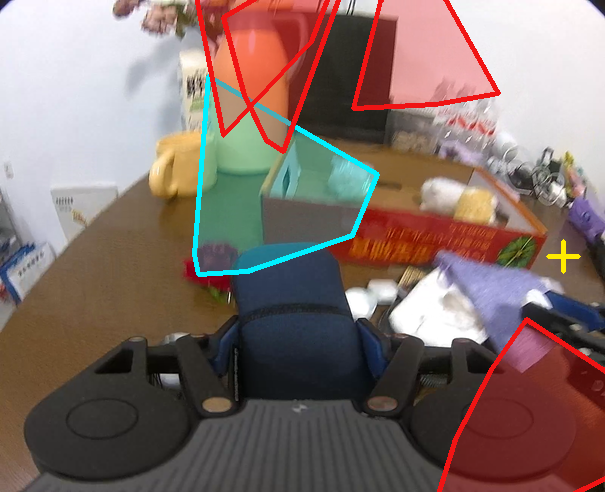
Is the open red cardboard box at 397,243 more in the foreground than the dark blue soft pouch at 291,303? No
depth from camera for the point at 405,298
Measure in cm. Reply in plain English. Looks like 22.0 cm.
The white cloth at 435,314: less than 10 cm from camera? No
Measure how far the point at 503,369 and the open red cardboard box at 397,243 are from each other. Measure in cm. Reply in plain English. I get 20.8 cm.
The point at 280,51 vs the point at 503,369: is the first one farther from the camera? Yes
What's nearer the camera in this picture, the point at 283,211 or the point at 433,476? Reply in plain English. The point at 433,476 sits closer.
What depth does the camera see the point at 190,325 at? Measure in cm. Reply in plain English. It's roughly 21.9 cm from the lens.
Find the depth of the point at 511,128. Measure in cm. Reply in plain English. Around 58.8 cm.
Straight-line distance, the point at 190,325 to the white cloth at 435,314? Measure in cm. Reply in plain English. They're about 19.9 cm apart.
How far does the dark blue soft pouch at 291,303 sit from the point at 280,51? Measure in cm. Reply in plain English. 44.8 cm or so.
